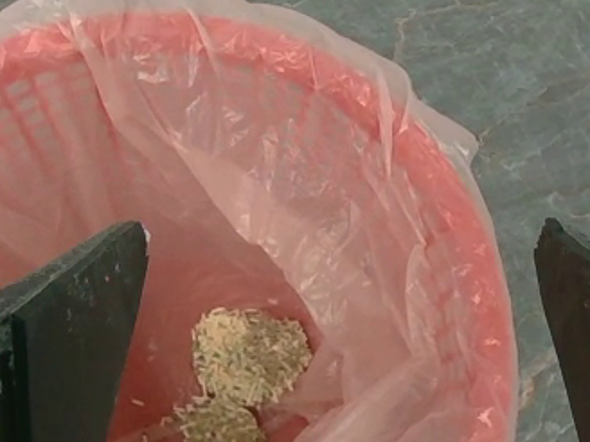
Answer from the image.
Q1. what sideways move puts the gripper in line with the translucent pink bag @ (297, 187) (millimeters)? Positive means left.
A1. +18

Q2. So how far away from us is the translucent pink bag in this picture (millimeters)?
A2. 312

